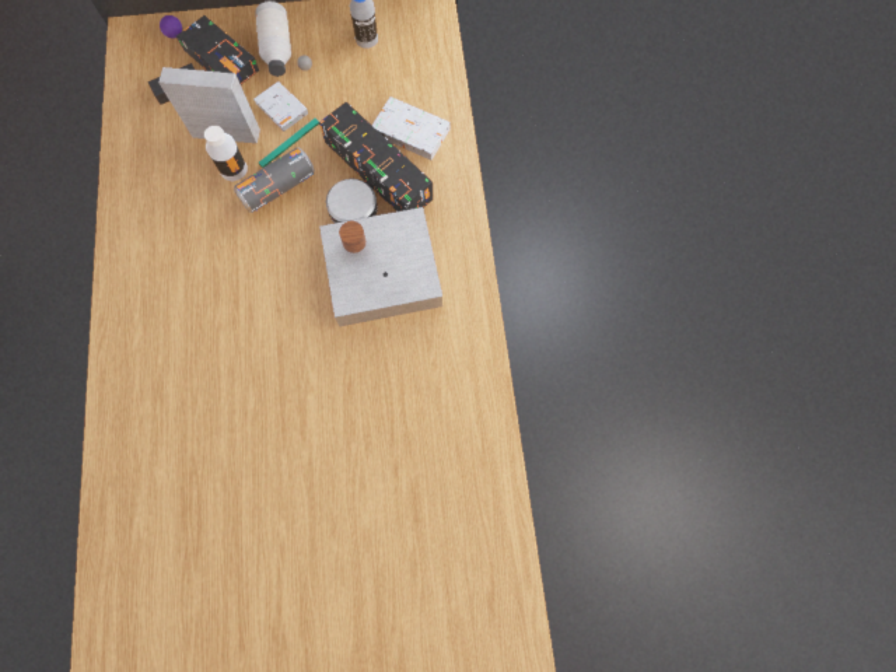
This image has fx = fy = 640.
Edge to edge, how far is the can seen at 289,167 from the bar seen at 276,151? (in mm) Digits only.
27
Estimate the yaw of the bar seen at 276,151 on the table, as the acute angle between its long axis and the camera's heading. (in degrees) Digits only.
44
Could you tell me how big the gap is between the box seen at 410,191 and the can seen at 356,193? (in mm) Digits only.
10
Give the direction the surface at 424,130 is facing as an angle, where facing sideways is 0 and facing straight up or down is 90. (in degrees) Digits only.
90
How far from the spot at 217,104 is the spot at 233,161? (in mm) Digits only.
93
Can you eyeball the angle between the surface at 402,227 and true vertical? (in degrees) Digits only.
90
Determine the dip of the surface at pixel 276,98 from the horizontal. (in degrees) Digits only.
0
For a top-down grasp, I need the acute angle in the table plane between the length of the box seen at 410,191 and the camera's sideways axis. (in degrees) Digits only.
46
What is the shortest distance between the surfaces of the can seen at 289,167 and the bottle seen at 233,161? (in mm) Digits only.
30
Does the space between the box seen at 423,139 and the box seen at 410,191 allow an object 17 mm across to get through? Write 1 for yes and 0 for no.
0
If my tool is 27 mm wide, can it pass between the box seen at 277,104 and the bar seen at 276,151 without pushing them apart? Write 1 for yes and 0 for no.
0
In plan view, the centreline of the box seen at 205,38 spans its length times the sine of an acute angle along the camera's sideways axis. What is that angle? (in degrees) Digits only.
48
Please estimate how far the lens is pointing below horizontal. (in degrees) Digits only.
72
